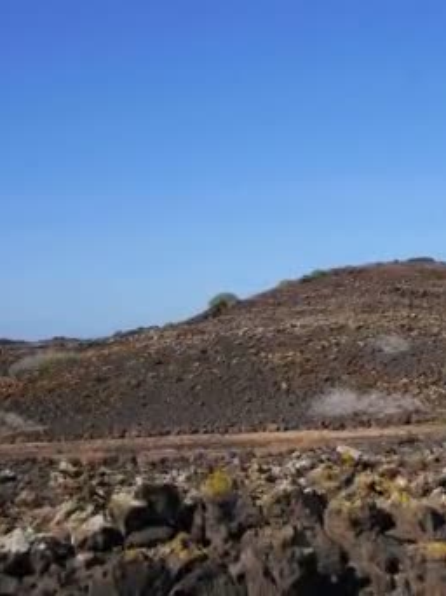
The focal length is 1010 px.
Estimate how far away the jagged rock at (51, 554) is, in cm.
624.0
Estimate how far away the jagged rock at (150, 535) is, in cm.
671.5
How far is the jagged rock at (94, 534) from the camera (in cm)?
663.7
